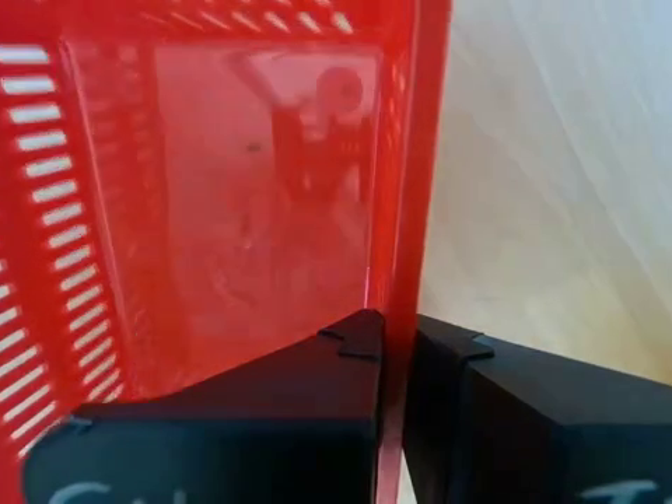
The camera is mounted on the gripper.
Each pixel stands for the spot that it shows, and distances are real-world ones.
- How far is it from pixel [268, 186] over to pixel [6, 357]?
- 9.3 cm
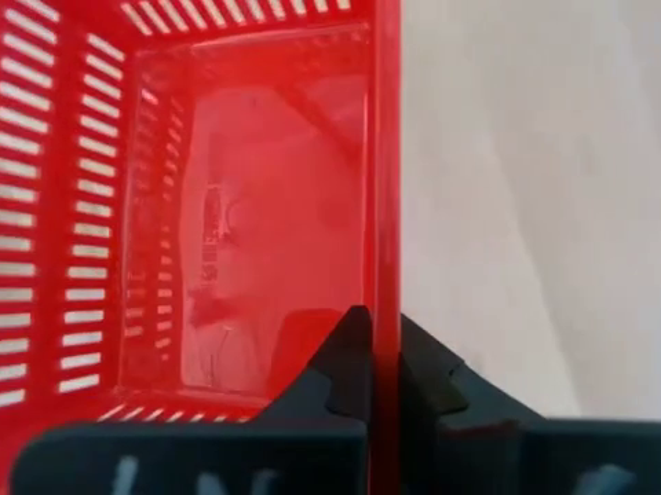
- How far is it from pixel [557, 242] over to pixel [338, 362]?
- 22.0 cm
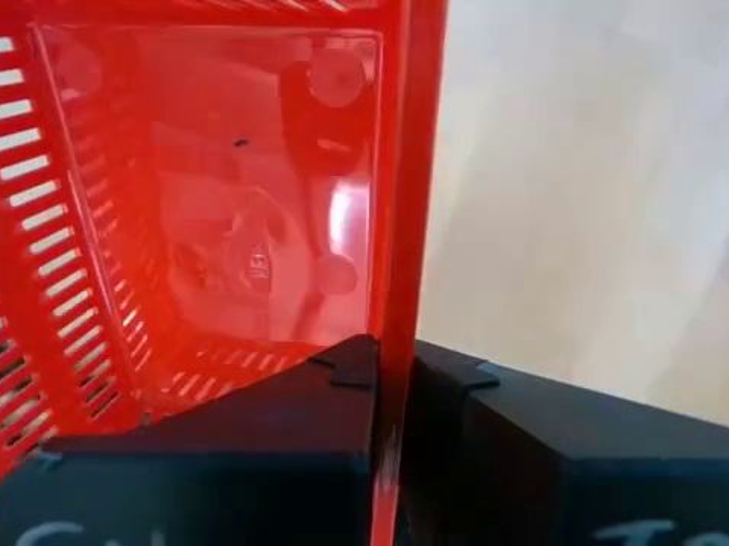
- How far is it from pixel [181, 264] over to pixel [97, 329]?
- 4.1 cm
